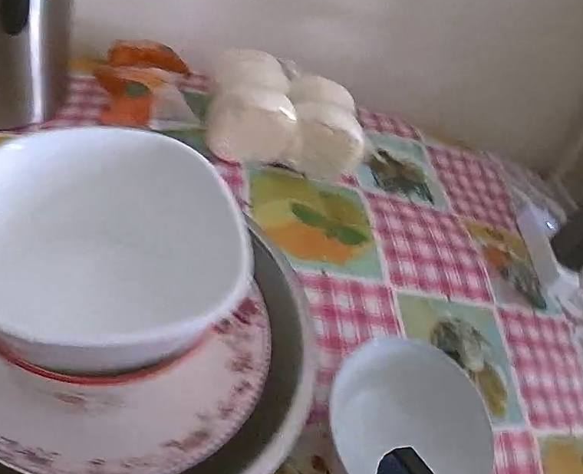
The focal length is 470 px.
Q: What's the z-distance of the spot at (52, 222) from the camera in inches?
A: Estimated at 8 inches.
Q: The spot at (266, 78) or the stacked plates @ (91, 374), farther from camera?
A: It would be the spot at (266, 78).
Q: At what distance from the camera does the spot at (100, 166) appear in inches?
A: 8 inches from the camera.
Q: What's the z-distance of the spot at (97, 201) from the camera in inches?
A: 8 inches.
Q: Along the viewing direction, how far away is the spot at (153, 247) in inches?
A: Roughly 9 inches.
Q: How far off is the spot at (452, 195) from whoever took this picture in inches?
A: I'd estimate 21 inches.
